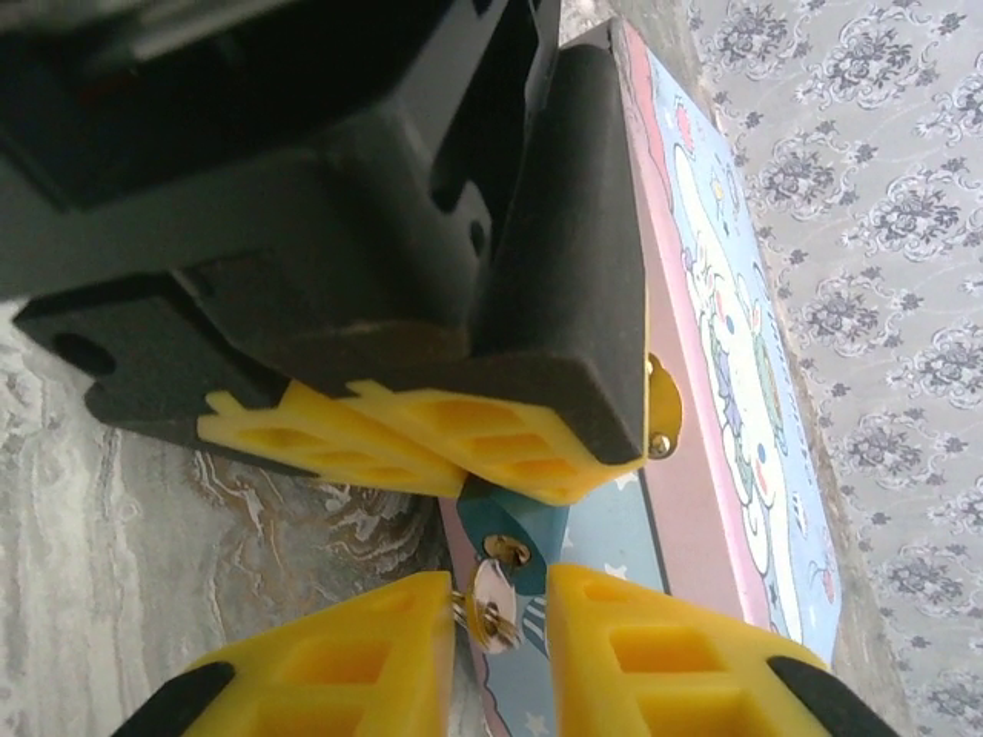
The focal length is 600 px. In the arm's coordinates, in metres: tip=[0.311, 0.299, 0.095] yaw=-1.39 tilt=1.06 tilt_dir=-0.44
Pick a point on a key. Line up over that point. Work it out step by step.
Key: pixel (487, 604)
Where the gripper would land: (491, 596)
Gap right in the picture ≈ -0.001 m
Gap up in the picture ≈ -0.001 m
Picture right, in the arm's axes = (cos(yaw), sin(yaw)) = (cos(-1.39), sin(-1.39)) = (0.180, -0.984)
Picture up, in the arm's axes = (-sin(yaw), cos(yaw)) = (0.984, 0.180)
Move = gap right * picture right + gap up * picture up = -0.001 * (0.180, -0.984) + (-0.001) * (0.984, 0.180) = (-0.001, 0.001) m
Goal = tip + move = (0.311, 0.299) + (-0.001, 0.001) = (0.310, 0.300) m
Distance to move = sqrt((-0.001)^2 + 0.001^2) = 0.001 m
Lined up before moving (within 0.02 m)? 0.001 < 0.02, so yes
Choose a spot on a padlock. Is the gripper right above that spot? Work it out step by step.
Padlock: pixel (495, 524)
Where the gripper would land: (491, 596)
Gap right in the picture ≈ 0.000 m
Gap up in the picture ≈ 0.011 m
Picture right, in the arm's axes = (cos(yaw), sin(yaw)) = (cos(-1.39), sin(-1.39)) = (0.180, -0.984)
Picture up, in the arm's axes = (-sin(yaw), cos(yaw)) = (0.984, 0.180)
Move = gap right * picture right + gap up * picture up = 0.000 * (0.180, -0.984) + 0.011 * (0.984, 0.180) = (0.011, 0.002) m
Goal = tip + move = (0.311, 0.299) + (0.011, 0.002) = (0.322, 0.301) m
Distance to move = sqrt(0.011^2 + 0.002^2) = 0.011 m
Lined up (within 0.02 m)? 0.011 < 0.02, so yes
